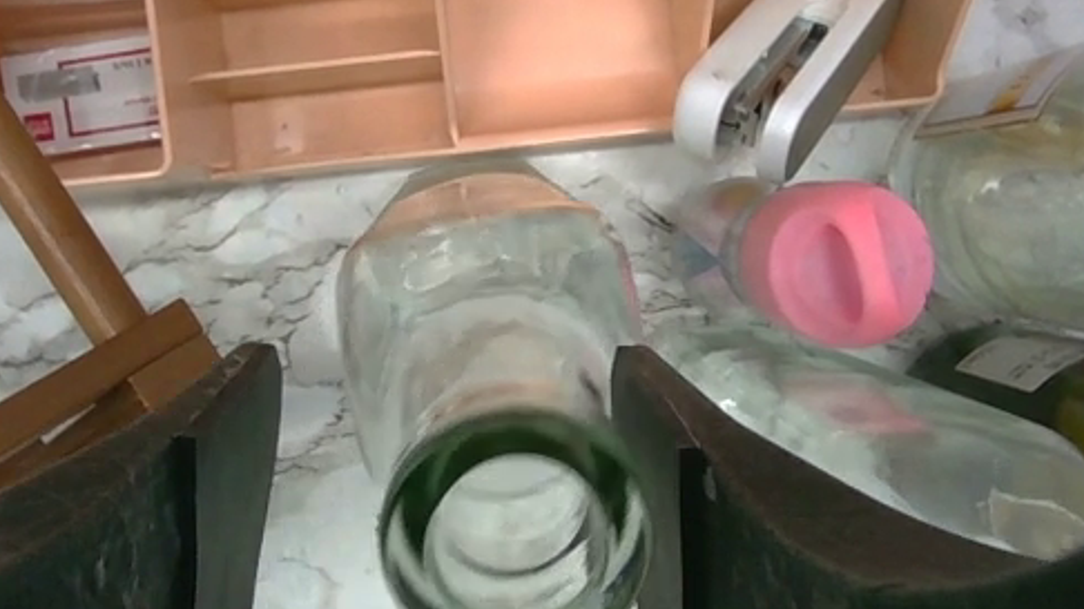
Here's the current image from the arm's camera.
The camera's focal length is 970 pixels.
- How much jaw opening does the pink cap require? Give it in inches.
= 1.9
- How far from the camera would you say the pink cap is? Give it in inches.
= 9.1
